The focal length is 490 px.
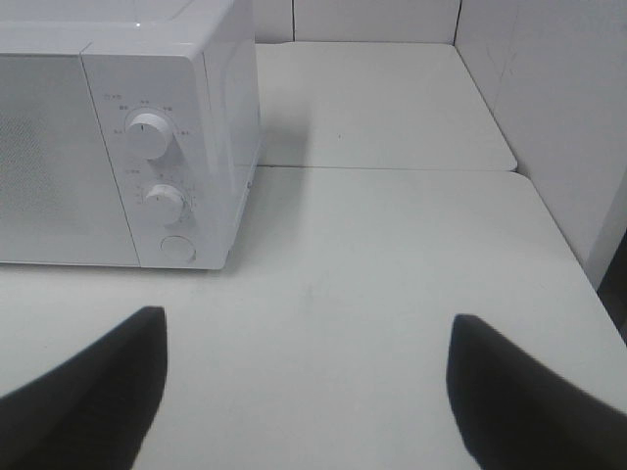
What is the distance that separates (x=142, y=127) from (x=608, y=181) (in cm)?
45.7

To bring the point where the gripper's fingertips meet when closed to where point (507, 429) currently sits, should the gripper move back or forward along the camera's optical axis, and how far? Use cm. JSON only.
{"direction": "back", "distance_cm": 2.7}

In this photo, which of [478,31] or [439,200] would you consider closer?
[439,200]

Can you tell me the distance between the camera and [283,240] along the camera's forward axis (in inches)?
23.16

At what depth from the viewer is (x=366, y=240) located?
1.925ft

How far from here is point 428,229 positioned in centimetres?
60.3

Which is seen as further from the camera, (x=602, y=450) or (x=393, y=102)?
(x=393, y=102)

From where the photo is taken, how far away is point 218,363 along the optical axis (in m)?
0.452

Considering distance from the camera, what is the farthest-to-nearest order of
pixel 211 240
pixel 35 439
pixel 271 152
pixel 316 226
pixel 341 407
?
1. pixel 271 152
2. pixel 316 226
3. pixel 211 240
4. pixel 341 407
5. pixel 35 439

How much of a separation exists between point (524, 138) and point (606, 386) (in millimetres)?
385

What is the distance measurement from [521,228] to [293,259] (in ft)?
0.934

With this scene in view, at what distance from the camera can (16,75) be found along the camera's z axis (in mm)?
406

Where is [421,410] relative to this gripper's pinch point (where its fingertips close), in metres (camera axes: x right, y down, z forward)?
(0.091, 0.132, 0.294)

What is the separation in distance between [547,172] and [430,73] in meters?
0.414

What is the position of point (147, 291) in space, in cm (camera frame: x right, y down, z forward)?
(-17.8, 8.0, 52.6)

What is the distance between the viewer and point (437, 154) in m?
0.742

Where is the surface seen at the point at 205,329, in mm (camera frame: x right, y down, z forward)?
(-107, 112, 485)

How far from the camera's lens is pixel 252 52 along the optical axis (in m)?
0.646

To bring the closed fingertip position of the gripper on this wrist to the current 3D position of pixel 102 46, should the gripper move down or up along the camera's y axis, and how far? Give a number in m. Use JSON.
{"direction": "up", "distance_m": 0.171}

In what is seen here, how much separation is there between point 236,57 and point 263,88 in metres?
0.381

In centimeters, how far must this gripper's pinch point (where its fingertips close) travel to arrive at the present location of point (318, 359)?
34.9

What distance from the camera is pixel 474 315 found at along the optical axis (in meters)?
0.496

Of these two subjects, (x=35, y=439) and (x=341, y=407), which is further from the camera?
(x=341, y=407)

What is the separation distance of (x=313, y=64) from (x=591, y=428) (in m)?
1.013

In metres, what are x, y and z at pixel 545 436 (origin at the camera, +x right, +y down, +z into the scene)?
(0.038, 0.036, 0.081)

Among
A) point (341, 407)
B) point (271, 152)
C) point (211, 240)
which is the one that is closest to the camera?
point (341, 407)

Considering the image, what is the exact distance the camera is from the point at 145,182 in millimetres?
466
